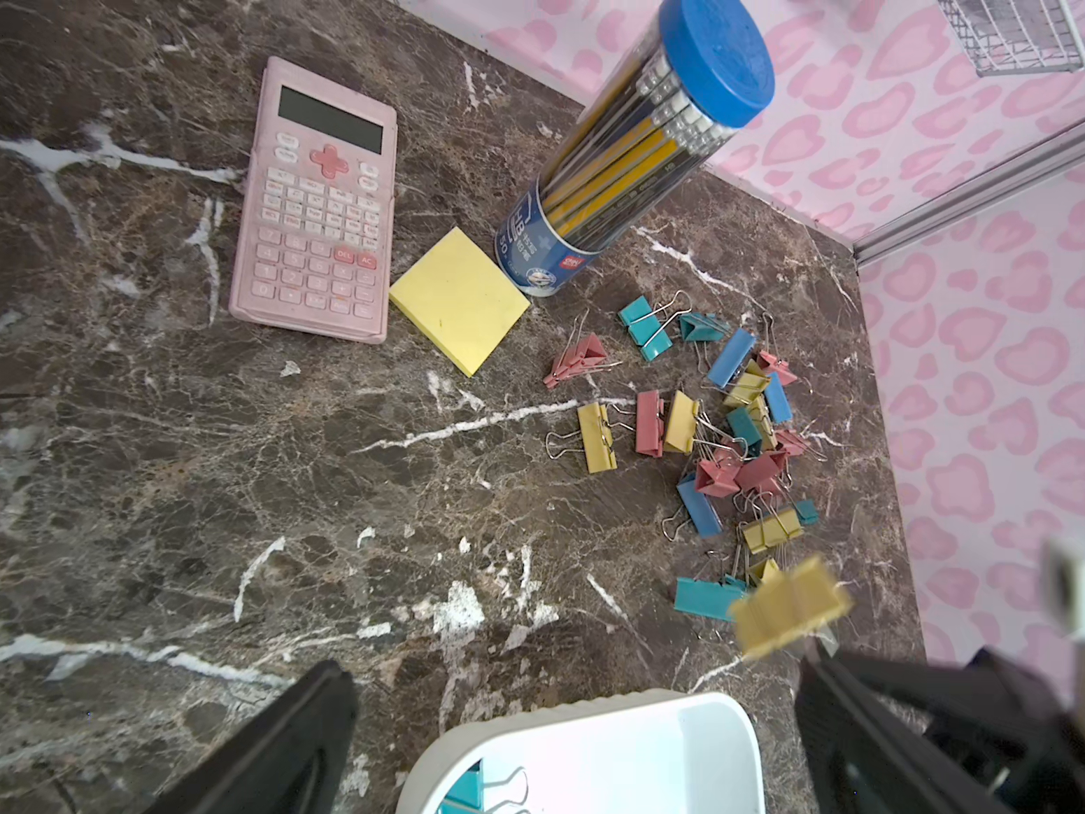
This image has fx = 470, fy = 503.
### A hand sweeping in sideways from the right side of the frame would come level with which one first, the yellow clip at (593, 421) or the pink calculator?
the yellow clip

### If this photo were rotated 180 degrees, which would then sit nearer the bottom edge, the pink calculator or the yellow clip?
the pink calculator

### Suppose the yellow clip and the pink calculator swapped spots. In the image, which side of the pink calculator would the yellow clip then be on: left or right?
left

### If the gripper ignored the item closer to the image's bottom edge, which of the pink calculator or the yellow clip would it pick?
the pink calculator

